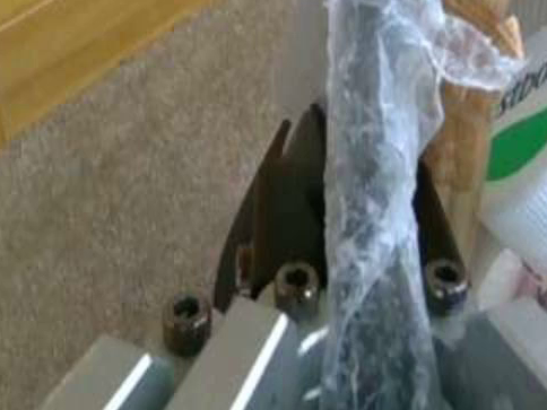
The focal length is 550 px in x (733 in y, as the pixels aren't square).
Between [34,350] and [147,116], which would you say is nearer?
[34,350]

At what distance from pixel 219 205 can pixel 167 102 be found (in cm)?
7.4

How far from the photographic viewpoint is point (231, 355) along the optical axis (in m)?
0.084

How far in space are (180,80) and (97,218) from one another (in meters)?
0.106

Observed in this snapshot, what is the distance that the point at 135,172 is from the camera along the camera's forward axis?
1.281 ft

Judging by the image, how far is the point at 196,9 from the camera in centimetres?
44.9

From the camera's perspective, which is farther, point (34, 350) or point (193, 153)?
point (193, 153)

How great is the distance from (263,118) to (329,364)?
1.134ft

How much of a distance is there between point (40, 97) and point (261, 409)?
0.334 metres

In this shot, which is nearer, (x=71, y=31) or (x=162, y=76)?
(x=71, y=31)

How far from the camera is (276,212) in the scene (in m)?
0.115

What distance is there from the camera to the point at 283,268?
10.5 cm

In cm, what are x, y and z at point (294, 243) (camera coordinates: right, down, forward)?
(0.4, 0.6, 11.1)

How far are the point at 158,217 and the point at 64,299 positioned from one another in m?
0.073

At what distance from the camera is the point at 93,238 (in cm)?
36.7

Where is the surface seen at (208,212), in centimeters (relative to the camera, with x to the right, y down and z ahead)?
(-4.6, 0.4, 39.6)

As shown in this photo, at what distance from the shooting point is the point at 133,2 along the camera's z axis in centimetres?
38.1

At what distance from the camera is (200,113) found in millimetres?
422

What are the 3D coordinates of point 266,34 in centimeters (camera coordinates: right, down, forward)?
(-0.6, -11.0, 46.4)

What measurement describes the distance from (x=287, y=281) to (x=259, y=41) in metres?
0.374

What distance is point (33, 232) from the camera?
1.174ft
